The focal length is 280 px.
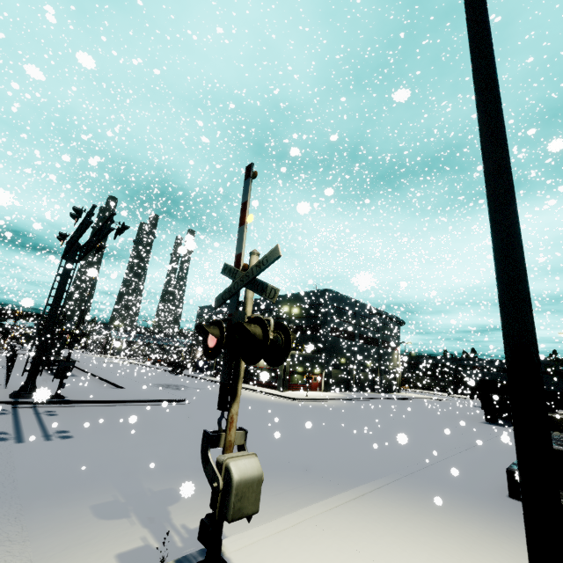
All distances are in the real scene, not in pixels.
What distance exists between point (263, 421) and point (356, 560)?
12661 mm

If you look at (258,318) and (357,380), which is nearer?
(258,318)

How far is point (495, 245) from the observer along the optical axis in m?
2.29

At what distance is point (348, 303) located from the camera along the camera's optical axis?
4684cm

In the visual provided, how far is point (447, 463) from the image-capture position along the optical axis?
11.4m

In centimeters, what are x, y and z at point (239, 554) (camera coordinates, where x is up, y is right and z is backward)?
(-462, -71, -476)

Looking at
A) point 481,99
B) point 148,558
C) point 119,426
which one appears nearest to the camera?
point 481,99

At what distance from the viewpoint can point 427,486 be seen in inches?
340

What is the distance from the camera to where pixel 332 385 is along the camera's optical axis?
4147 cm

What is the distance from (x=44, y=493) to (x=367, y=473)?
31.0ft

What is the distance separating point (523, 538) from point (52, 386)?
28.9 metres

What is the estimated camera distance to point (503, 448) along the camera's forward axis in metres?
15.3

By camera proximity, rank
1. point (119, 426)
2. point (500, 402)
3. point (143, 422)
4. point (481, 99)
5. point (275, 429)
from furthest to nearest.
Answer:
point (500, 402)
point (275, 429)
point (143, 422)
point (119, 426)
point (481, 99)

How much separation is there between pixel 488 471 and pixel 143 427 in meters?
14.4

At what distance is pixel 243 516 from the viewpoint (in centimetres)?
392

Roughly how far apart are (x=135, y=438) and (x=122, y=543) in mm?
6891

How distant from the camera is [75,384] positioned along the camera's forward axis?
81.8ft

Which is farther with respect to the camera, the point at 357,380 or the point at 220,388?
the point at 357,380

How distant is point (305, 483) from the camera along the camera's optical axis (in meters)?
8.62

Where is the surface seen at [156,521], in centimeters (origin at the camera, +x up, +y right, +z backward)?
(-505, -264, -593)

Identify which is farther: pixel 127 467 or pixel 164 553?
pixel 127 467

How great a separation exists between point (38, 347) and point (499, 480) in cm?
2229

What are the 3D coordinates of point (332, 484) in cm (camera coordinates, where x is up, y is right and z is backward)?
(-633, 161, -879)
